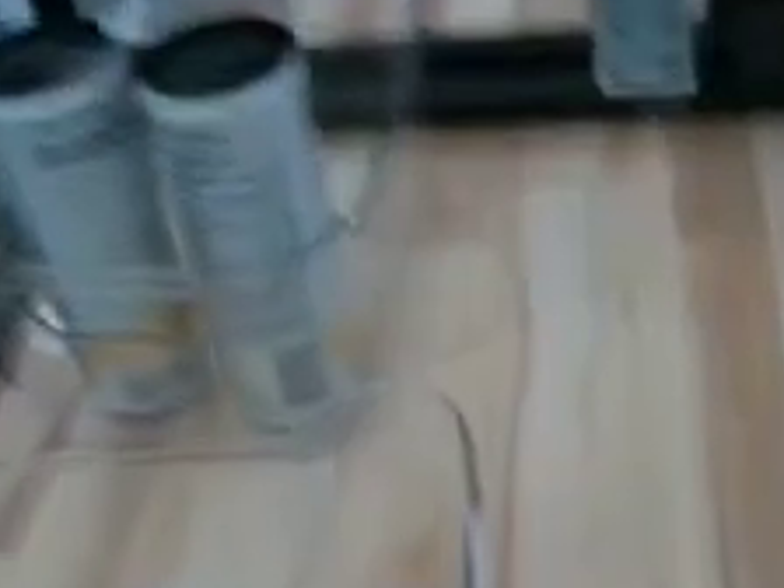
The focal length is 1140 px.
Would the silver can at (47, 71) go between two walls 10 cm apart?
=> yep
The silver can at (47, 71) — how long is it? Answer in cm. Just the number.
=> 15.7
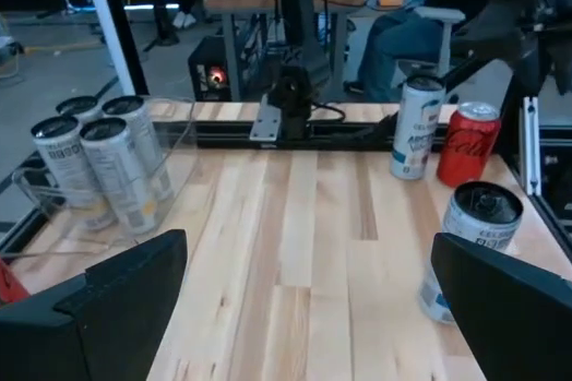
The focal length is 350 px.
Would the red can at (474, 126) go between two walls 10 cm apart?
=> yep
The red can at (474, 126) — how long is it? Answer in cm. Just the number.
=> 13.0
